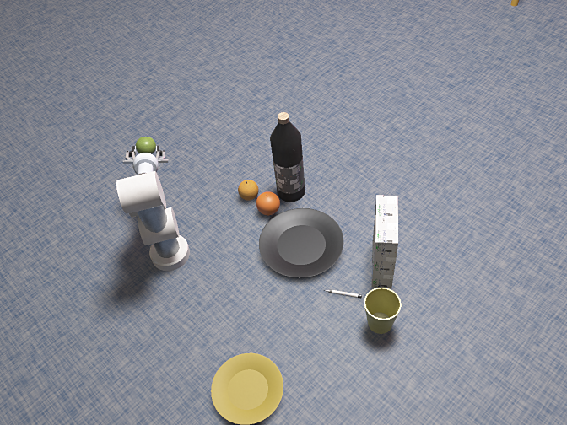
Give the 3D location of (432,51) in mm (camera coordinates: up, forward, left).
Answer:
(614, 2086, -569)

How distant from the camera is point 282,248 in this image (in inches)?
61.77

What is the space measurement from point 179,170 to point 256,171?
0.261 meters

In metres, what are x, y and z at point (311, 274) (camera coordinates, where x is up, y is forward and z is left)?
(-0.169, 1.488, -0.077)

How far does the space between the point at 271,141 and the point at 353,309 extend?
1.676 feet

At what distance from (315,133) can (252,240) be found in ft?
1.577

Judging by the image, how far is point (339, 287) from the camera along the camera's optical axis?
1477mm

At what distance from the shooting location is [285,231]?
5.267 feet

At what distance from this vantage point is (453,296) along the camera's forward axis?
4.707ft

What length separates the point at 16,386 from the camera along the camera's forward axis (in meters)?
1.374

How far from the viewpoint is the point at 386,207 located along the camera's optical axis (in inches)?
53.88

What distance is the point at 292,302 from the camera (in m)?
1.462

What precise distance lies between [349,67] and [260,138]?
48.7cm

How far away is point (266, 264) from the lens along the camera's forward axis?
5.065 ft

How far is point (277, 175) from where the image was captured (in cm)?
161.0

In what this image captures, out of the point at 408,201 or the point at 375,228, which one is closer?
the point at 375,228

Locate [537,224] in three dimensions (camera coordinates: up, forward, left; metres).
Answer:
(-0.035, 1.554, -0.720)

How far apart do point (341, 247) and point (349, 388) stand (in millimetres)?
397

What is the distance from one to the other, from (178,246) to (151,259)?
0.085 metres
